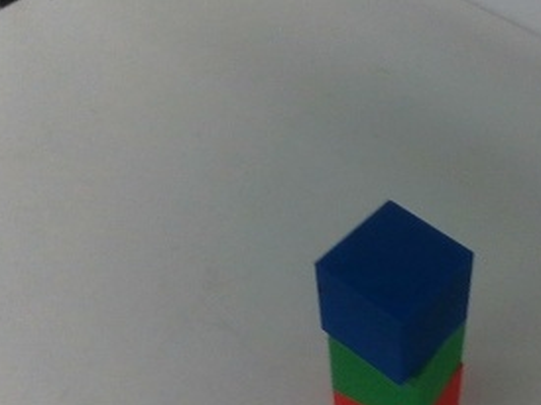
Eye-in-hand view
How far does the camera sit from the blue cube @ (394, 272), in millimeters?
381mm
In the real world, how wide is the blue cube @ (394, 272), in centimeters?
7cm
